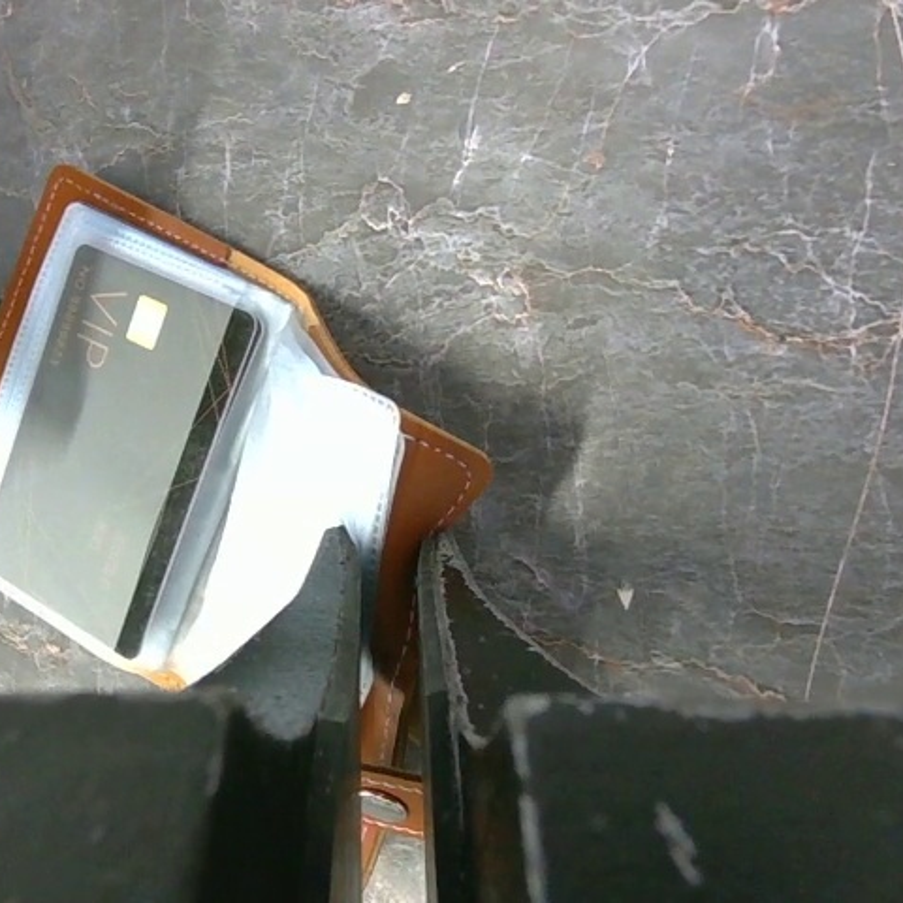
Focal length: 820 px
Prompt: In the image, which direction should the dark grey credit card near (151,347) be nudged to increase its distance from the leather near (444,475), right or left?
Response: left

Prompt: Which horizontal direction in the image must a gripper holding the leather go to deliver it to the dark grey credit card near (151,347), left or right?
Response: left

